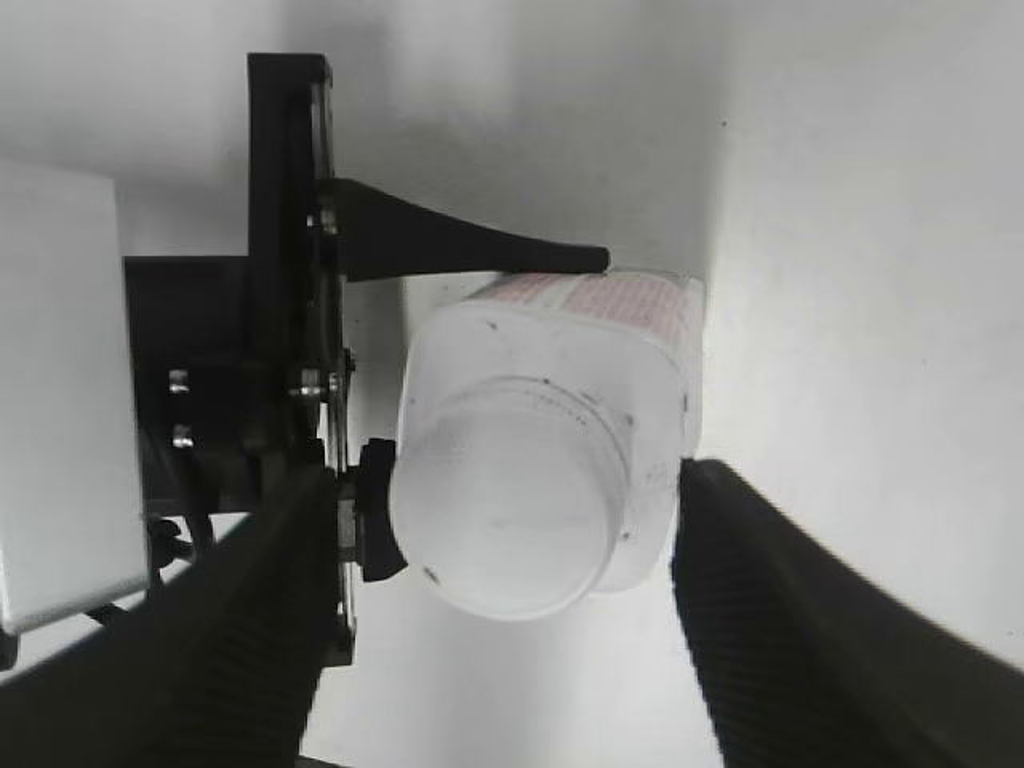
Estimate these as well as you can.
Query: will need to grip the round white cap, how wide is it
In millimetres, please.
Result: 36 mm
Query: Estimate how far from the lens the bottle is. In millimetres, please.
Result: 118 mm
